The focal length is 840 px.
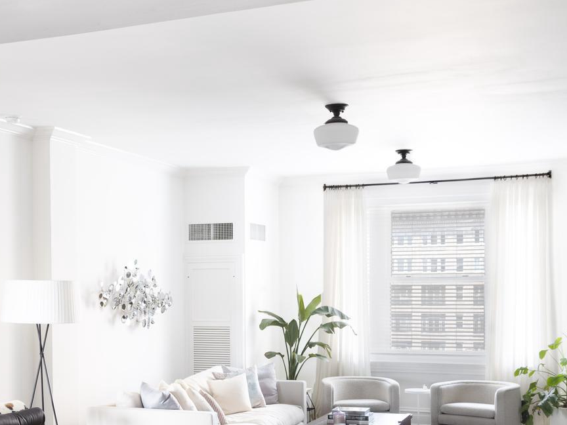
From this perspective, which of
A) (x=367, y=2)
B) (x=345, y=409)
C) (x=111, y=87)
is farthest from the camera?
(x=345, y=409)

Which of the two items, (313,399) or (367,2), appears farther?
(313,399)

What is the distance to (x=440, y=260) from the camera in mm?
9686

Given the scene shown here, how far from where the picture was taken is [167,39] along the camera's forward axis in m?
4.27

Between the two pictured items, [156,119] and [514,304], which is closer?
[156,119]

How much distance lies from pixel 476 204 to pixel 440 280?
916 millimetres

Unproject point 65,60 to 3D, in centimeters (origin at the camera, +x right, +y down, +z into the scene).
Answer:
(-120, -83, 459)

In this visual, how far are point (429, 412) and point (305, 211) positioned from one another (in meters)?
2.76

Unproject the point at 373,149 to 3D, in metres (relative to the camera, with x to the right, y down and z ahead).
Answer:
(0.82, -0.57, 8.02)

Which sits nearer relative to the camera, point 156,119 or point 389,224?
point 156,119

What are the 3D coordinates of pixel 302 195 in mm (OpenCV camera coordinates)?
(212, -188, 10164)

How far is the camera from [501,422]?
26.3ft

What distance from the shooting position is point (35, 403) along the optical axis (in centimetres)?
634

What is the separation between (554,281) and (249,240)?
3.20 meters

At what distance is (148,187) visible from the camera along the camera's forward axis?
330 inches

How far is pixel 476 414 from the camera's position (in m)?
8.07

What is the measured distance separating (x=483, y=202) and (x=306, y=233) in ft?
6.65

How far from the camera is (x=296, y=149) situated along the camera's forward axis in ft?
26.4

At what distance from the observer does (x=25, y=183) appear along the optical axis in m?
6.50

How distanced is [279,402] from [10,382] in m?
3.30

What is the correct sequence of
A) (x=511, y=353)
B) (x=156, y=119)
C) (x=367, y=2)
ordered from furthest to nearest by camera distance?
(x=511, y=353)
(x=156, y=119)
(x=367, y=2)

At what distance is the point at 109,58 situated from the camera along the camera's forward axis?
4590 millimetres

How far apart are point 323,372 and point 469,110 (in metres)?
4.34
